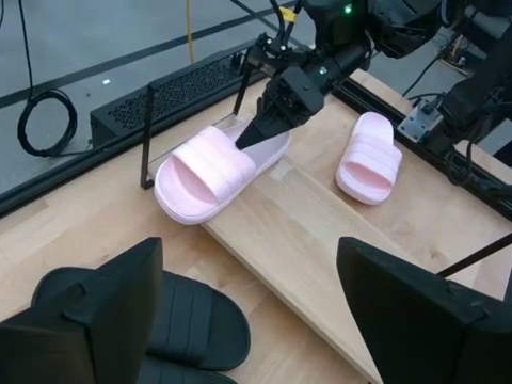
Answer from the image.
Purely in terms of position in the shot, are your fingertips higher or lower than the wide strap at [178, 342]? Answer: Higher.
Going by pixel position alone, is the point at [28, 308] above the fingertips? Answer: No.
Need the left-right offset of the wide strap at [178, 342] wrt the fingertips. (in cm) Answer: Left: 5.5 centimetres.
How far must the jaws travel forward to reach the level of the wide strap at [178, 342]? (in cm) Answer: About 17.9 centimetres.
